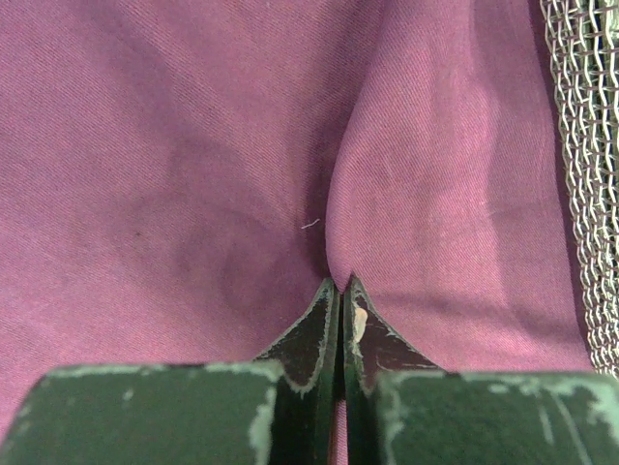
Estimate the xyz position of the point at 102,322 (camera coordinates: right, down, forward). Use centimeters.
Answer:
(-7.0, 3.0, 14.7)

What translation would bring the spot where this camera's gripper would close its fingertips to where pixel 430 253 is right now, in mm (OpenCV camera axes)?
(33, -11, 1)

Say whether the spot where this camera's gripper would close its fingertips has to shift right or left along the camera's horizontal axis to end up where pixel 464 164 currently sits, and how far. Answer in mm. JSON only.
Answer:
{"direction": "right", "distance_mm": 42}

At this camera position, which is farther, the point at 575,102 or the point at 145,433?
the point at 575,102

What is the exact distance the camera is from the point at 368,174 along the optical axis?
0.441ft

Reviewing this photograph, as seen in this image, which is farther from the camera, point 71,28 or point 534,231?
point 534,231

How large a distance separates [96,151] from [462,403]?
0.425ft

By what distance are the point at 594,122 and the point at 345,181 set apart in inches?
3.28

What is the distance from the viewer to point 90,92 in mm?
124

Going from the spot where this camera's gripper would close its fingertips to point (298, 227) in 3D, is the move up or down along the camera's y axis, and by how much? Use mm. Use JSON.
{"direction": "up", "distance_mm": 21}

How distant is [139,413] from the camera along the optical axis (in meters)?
0.032

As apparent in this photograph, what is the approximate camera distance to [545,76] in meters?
0.133

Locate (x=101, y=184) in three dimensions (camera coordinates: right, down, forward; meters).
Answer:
(-0.063, -0.015, 0.133)

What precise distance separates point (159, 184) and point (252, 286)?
0.046 meters

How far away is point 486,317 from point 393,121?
0.087 m

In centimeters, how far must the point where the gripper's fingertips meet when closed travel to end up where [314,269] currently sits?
1.1

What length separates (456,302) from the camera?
0.156 meters

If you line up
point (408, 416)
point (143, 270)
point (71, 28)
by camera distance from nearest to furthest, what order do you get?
point (408, 416) → point (71, 28) → point (143, 270)

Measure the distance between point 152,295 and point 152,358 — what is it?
0.024 m

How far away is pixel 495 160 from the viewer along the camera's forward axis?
0.142 meters

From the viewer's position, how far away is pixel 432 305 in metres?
0.155

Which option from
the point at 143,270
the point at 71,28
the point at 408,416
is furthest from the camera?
the point at 143,270

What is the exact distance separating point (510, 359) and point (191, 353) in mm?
127

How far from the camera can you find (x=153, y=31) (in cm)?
11.8

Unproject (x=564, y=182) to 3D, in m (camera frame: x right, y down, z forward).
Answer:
(0.094, -0.018, 0.146)

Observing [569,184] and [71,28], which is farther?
[569,184]

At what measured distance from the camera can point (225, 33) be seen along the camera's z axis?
0.121 meters
